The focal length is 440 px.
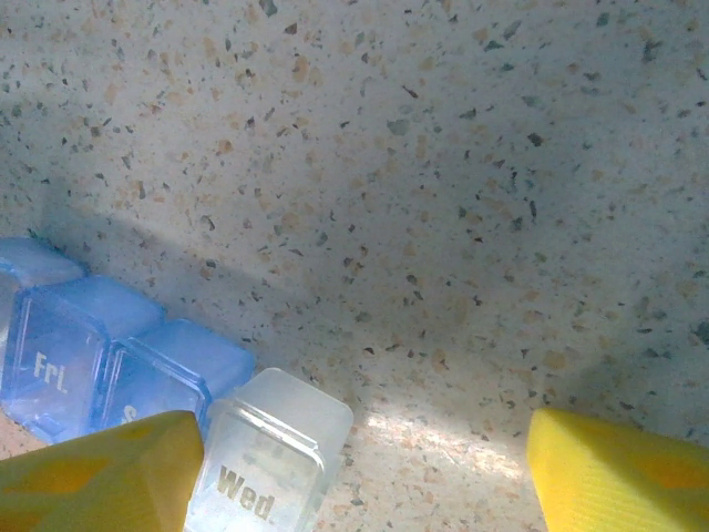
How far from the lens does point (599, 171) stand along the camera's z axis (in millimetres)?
82

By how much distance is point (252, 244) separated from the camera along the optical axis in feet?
0.352

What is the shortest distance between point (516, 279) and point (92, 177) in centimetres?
11.4

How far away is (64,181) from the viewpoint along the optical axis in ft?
0.401

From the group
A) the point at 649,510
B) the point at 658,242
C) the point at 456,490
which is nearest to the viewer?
the point at 649,510

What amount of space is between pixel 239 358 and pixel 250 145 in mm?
52

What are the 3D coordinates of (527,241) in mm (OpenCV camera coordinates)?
(35, -6, 88)

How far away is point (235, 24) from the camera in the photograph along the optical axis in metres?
0.098

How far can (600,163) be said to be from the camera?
81 millimetres

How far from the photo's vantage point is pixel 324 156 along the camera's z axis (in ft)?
0.320

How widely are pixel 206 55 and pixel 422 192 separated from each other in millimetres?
61

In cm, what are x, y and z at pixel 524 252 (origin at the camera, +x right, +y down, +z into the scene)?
(3.4, -0.4, 8.8)

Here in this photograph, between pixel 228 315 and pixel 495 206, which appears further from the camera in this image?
pixel 228 315

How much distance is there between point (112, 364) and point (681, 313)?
121 mm

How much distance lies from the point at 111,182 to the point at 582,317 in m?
0.121

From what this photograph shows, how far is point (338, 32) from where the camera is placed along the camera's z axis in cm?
9.2

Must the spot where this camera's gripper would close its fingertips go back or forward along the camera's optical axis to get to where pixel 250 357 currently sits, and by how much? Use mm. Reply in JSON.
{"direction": "forward", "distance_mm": 20}

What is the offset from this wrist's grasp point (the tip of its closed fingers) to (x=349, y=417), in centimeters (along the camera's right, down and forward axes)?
(-0.3, 0.1, 1.3)

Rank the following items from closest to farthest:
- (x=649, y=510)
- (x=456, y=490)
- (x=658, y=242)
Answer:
(x=649, y=510) < (x=658, y=242) < (x=456, y=490)

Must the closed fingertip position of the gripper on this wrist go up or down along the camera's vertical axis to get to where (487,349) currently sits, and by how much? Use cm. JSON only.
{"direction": "up", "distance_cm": 1.7}

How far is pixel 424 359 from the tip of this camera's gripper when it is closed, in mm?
21

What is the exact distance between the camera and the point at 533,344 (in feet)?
0.299

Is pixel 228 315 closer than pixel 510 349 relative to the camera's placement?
No

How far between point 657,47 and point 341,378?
0.092 meters

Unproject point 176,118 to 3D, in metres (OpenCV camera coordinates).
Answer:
(-0.045, -0.038, 0.108)

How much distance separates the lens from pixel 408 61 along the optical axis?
0.089m
